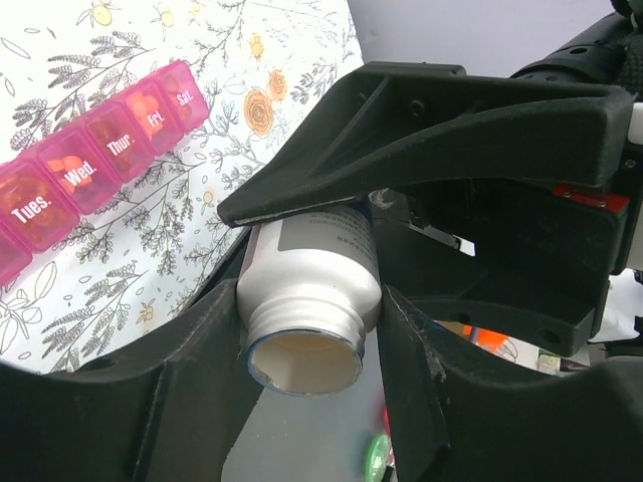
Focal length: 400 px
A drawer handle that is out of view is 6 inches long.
Pixel (x=97, y=333) further away than the point near (x=262, y=60)? (Y/N)

N

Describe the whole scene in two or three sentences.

A white bottle with its mouth open toward the camera is held by black gripper parts in the middle of the view. To the left, a translucent pink organizer with compartments marked by weekday lies on a white surface printed with flowers and leafy sprigs. Black mechanical parts extend to the right, with a plain grey surface and some colourful objects partly visible behind them.

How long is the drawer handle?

6 inches

Distance of the uncapped white bottle near (x=322, y=256) from the lens? [centimeters] Roughly is fine.

Looks like 12 cm.

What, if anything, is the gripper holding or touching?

An open white bottle

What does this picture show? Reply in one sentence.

Black gripper jaws hold an open white bottle near a pink weekly pill organizer on a floral-patterned surface.

